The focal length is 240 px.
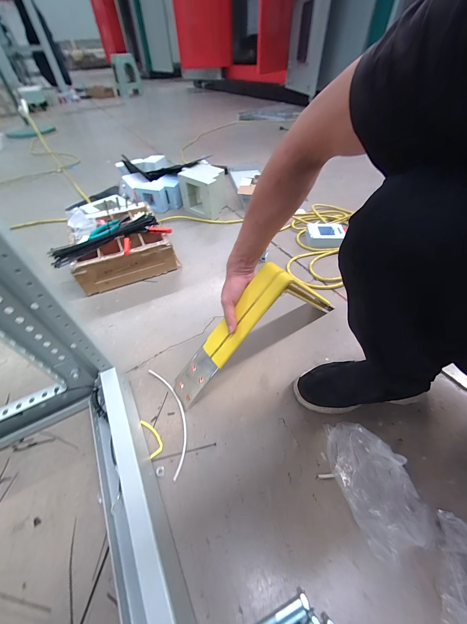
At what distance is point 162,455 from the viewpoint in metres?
0.43

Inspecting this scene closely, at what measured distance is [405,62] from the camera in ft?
0.52

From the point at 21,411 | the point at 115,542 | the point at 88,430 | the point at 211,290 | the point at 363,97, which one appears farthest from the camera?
the point at 211,290

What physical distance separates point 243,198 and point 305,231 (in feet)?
1.16

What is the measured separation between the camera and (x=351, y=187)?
118.3 cm

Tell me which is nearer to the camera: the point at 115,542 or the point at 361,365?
the point at 115,542

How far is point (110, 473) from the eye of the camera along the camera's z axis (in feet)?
1.33

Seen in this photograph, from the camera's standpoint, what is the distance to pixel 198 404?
0.49 metres

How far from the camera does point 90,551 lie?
353 millimetres

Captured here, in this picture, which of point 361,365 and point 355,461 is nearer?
point 355,461

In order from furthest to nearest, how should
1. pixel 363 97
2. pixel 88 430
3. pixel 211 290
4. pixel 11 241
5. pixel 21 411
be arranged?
pixel 11 241, pixel 211 290, pixel 88 430, pixel 21 411, pixel 363 97

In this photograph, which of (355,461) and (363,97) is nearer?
(363,97)

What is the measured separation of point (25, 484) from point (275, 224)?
1.988 ft

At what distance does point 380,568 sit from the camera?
0.32 metres

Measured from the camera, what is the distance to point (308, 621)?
29.6 centimetres

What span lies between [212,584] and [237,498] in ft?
0.33

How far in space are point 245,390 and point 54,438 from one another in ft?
1.25

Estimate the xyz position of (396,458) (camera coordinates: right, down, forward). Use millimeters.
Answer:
(238, 213, 347)

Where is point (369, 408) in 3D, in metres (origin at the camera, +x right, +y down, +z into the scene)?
(0.274, 0.192, 0.476)

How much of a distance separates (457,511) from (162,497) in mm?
459

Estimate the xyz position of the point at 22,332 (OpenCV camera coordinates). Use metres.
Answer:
(-0.308, 0.030, 0.347)

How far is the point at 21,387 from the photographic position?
0.58m

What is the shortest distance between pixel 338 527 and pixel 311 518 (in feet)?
0.13
